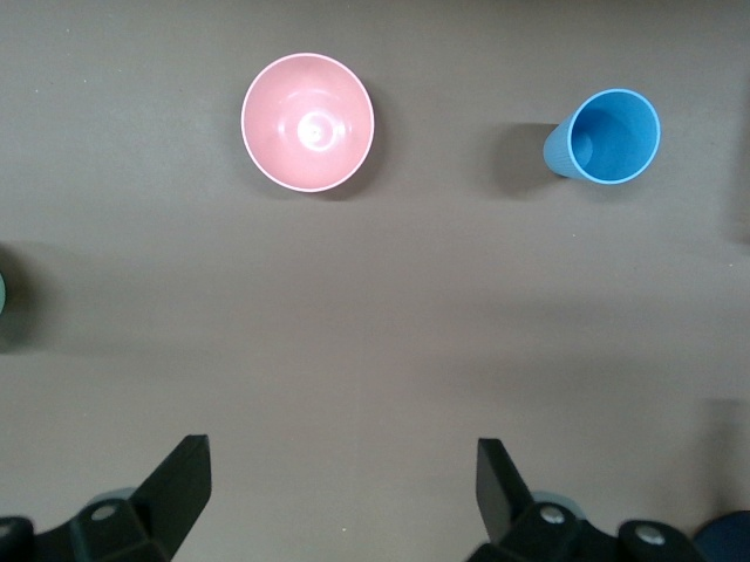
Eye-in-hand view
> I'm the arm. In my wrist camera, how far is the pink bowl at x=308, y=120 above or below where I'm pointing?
198 millimetres up in the wrist view.
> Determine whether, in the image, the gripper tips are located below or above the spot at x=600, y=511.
The gripper tips appear above the spot at x=600, y=511 in the image.
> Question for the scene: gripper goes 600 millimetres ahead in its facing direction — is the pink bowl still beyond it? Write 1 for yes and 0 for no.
0
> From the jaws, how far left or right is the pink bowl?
For the pink bowl: 62 millimetres left.
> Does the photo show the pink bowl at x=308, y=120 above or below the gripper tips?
In the photo, the pink bowl at x=308, y=120 is above the gripper tips.
